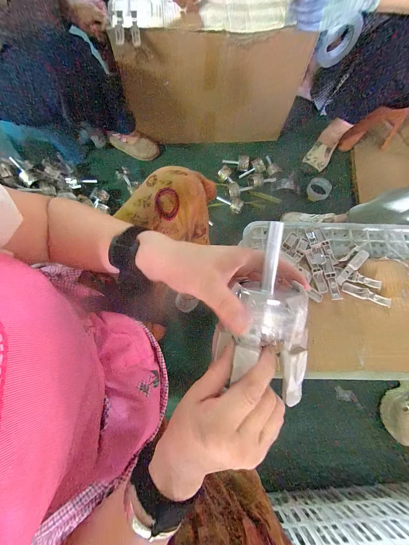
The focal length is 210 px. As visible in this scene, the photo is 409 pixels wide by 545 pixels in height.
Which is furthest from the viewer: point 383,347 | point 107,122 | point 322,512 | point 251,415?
point 107,122

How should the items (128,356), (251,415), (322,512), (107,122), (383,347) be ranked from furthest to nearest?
(107,122)
(322,512)
(383,347)
(128,356)
(251,415)

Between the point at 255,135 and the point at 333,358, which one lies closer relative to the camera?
the point at 333,358

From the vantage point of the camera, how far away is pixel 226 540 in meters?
0.252

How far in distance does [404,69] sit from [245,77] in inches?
19.32

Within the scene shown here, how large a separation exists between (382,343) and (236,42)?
0.877 metres

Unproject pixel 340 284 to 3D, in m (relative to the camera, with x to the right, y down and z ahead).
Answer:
(0.290, 0.025, 0.451)

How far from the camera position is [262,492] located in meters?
0.338

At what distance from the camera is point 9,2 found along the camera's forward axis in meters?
0.512

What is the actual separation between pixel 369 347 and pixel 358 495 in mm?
480

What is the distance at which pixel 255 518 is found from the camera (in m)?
0.289

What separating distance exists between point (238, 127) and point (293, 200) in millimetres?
384

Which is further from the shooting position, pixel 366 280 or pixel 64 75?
pixel 64 75

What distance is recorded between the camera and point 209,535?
25.5cm

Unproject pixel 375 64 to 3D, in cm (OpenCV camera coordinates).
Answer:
(56.5, -68.7, 69.9)

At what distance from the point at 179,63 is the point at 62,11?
309 millimetres

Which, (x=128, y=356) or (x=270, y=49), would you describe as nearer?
(x=128, y=356)

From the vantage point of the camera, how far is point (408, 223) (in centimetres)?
53.0

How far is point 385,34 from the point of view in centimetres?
63.6

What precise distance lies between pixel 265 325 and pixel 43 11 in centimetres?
91.2

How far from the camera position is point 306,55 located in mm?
654

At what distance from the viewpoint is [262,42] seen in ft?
2.033

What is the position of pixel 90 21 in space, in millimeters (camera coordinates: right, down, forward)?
(-312, -686, 578)
